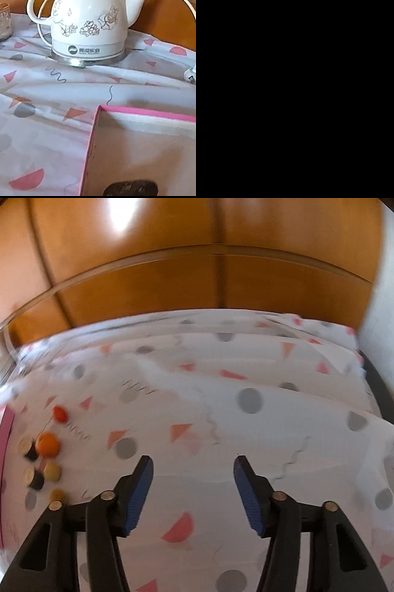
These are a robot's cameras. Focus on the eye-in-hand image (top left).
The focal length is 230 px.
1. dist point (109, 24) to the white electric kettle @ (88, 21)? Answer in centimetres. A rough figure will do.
About 4 centimetres apart.
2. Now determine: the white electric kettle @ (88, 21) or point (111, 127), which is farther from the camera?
The more distant is the white electric kettle @ (88, 21).
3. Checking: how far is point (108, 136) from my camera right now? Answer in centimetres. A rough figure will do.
That's 26 centimetres.
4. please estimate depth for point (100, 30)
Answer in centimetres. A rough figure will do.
Roughly 38 centimetres.
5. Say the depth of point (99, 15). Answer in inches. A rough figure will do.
15 inches from the camera.
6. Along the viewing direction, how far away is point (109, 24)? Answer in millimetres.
About 384 millimetres from the camera.
